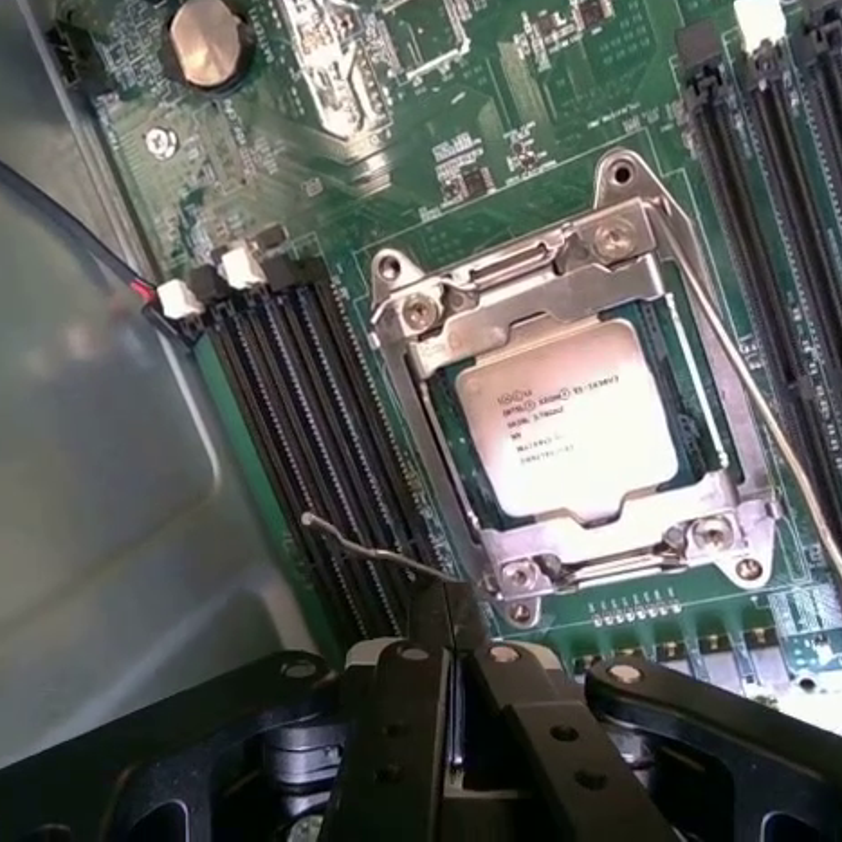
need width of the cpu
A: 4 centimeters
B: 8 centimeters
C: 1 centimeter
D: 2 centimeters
A
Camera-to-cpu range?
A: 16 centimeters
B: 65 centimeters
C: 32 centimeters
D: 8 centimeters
A
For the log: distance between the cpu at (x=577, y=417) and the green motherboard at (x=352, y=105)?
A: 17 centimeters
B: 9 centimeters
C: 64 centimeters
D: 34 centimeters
B
